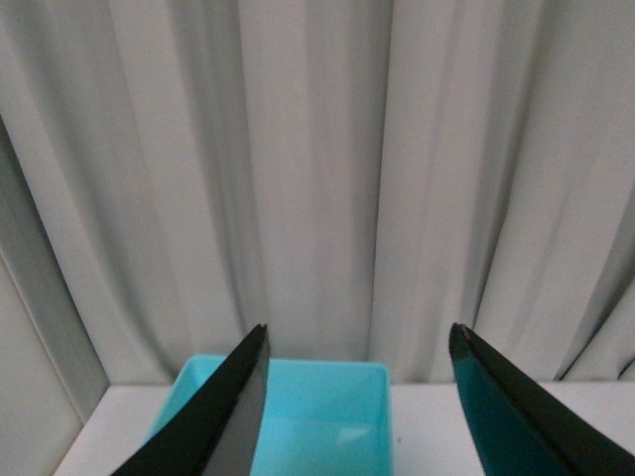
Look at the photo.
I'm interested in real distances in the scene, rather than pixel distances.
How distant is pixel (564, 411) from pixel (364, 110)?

roughly 0.332 metres

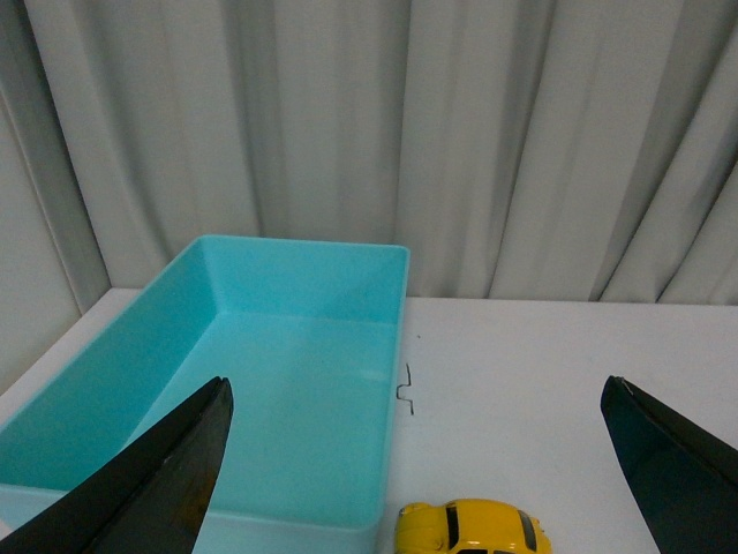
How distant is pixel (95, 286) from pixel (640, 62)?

roughly 0.657 metres

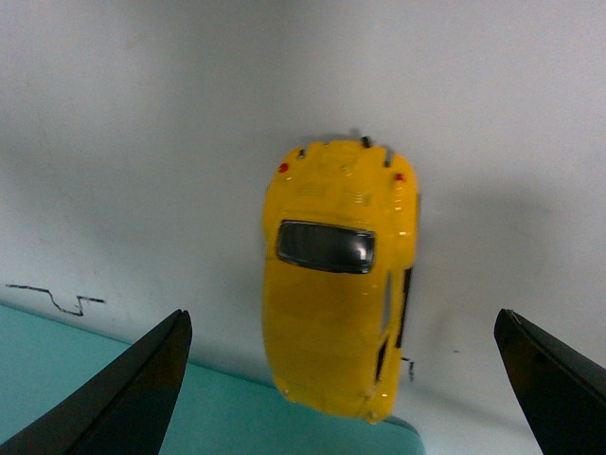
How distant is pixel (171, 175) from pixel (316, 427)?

roughly 0.122 metres

